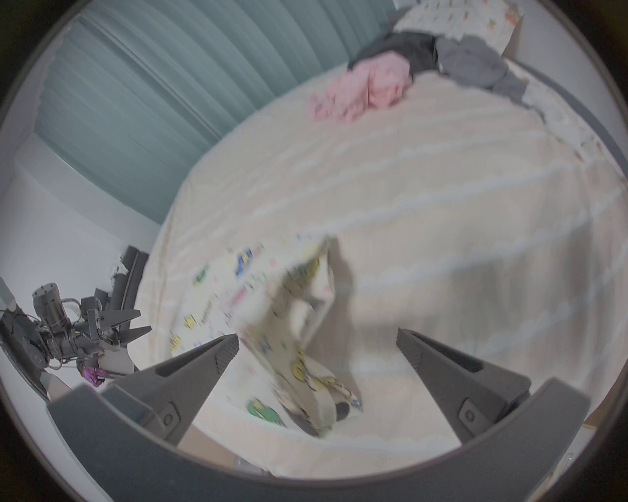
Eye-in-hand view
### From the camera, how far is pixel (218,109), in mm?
961 mm.

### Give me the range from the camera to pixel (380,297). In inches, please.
5.9 in.

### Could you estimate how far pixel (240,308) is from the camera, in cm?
15.3 cm.

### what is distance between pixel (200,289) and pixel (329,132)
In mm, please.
384 mm.

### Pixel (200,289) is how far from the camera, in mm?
252 mm.

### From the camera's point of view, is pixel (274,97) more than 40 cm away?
Yes.

